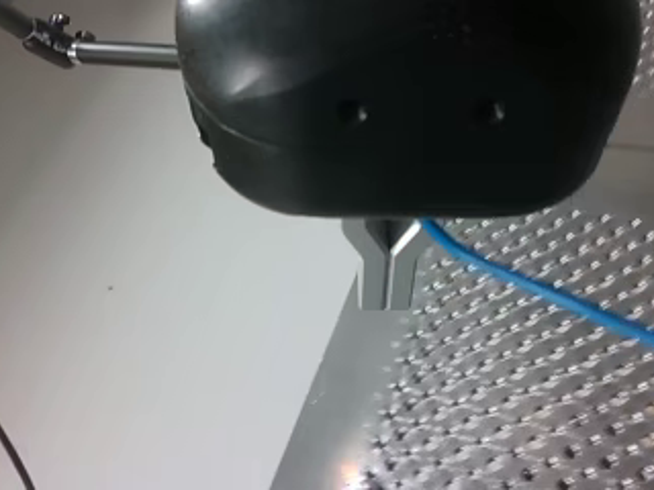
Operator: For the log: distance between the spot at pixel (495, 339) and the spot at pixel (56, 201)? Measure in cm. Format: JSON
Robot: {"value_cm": 48.3}
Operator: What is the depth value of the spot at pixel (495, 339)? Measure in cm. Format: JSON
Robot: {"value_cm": 41.2}
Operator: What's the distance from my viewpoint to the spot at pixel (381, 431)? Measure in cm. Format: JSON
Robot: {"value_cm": 39.9}
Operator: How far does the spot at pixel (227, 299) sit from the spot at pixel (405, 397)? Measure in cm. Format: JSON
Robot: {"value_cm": 17.8}
